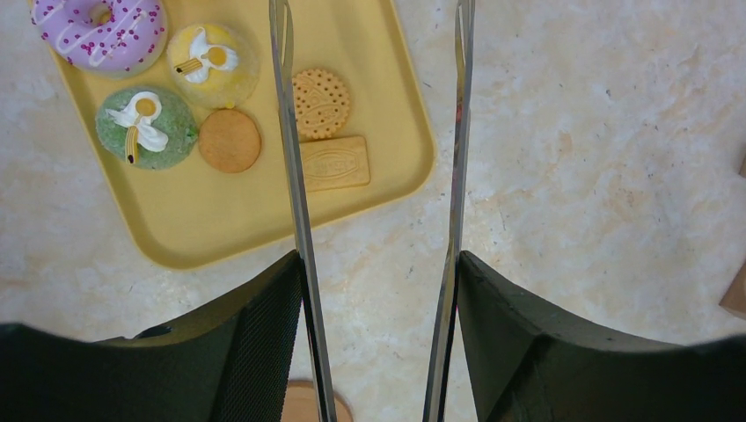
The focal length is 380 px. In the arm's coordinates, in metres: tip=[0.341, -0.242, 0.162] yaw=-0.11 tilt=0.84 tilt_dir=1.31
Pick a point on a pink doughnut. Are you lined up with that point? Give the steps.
Pink doughnut: pixel (115, 47)
Spot straight below the gripper: (347, 228)
Error right in the picture ≈ -0.140 m
Error up in the picture ≈ 0.111 m
Picture right, in the arm's axes = (cos(yaw), sin(yaw)) = (cos(-0.11), sin(-0.11)) = (0.994, -0.110)
Picture up, in the arm's axes = (-sin(yaw), cos(yaw)) = (0.110, 0.994)
Move = error right × picture right + error up × picture up = -0.140 × (0.994, -0.110) + 0.111 × (0.110, 0.994) = (-0.127, 0.126) m
Goal = tip + move = (0.341, -0.242) + (-0.127, 0.126) = (0.214, -0.116) m
Distance to move = √((-0.127)² + 0.126²) = 0.179 m
Lined up (within 0.02 m)? 0.179 ≥ 0.02, so no
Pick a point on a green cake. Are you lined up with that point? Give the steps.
Green cake: pixel (146, 107)
Spot straight below the gripper: (347, 228)
Error right in the picture ≈ -0.123 m
Error up in the picture ≈ 0.077 m
Picture right, in the arm's axes = (cos(yaw), sin(yaw)) = (cos(-0.11), sin(-0.11)) = (0.994, -0.110)
Picture up, in the arm's axes = (-sin(yaw), cos(yaw)) = (0.110, 0.994)
Move = error right × picture right + error up × picture up = -0.123 × (0.994, -0.110) + 0.077 × (0.110, 0.994) = (-0.114, 0.090) m
Goal = tip + move = (0.341, -0.242) + (-0.114, 0.090) = (0.227, -0.152) m
Distance to move = √((-0.114)² + 0.090²) = 0.145 m
Lined up (within 0.02 m)? 0.145 ≥ 0.02, so no
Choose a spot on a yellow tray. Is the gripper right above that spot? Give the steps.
Yellow tray: pixel (203, 214)
Spot straight below the gripper: (347, 228)
Error right in the picture ≈ -0.103 m
Error up in the picture ≈ 0.011 m
Picture right, in the arm's axes = (cos(yaw), sin(yaw)) = (cos(-0.11), sin(-0.11)) = (0.994, -0.110)
Picture up, in the arm's axes = (-sin(yaw), cos(yaw)) = (0.110, 0.994)
Move = error right × picture right + error up × picture up = -0.103 × (0.994, -0.110) + 0.011 × (0.110, 0.994) = (-0.101, 0.022) m
Goal = tip + move = (0.341, -0.242) + (-0.101, 0.022) = (0.240, -0.220) m
Distance to move = √((-0.101)² + 0.022²) = 0.103 m
Lined up (within 0.02 m)? 0.103 ≥ 0.02, so no
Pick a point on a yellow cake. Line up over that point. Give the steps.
Yellow cake: pixel (213, 61)
Spot straight below the gripper: (347, 228)
Error right in the picture ≈ -0.085 m
Error up in the picture ≈ 0.106 m
Picture right, in the arm's axes = (cos(yaw), sin(yaw)) = (cos(-0.11), sin(-0.11)) = (0.994, -0.110)
Picture up, in the arm's axes = (-sin(yaw), cos(yaw)) = (0.110, 0.994)
Move = error right × picture right + error up × picture up = -0.085 × (0.994, -0.110) + 0.106 × (0.110, 0.994) = (-0.073, 0.115) m
Goal = tip + move = (0.341, -0.242) + (-0.073, 0.115) = (0.268, -0.127) m
Distance to move = √((-0.073)² + 0.115²) = 0.136 m
Lined up before the move (within 0.02 m)? 0.136 ≥ 0.02, so no
